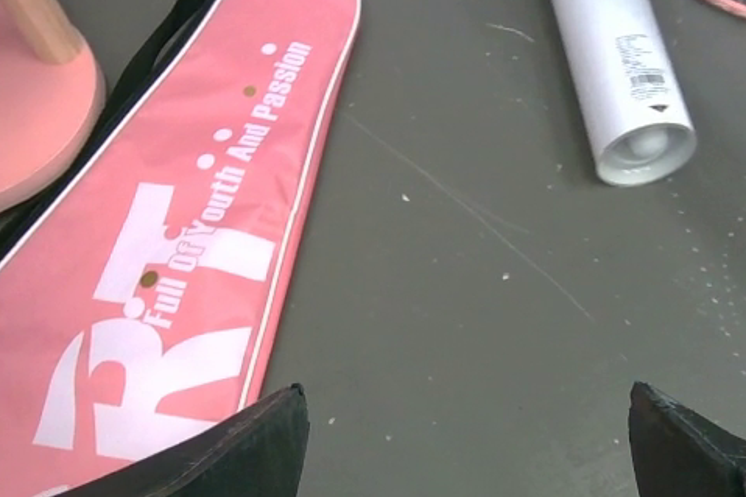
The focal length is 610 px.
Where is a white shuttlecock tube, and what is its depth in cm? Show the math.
Location: (642, 134)
Edge pixels: (572, 71), (663, 47)
Apparent size = √((663 − 572)² + (71 − 47)²) = 94 px
Physical size ≈ 6.3 cm
Distance from the camera = focal length × physical size ÷ apparent size = 610 × 6.3 ÷ 94 = 40.9 cm
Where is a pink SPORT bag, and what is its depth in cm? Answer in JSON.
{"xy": [116, 321], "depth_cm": 35.3}
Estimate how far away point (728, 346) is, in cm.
39.3
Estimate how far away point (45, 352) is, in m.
0.344
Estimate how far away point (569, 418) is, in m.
0.368
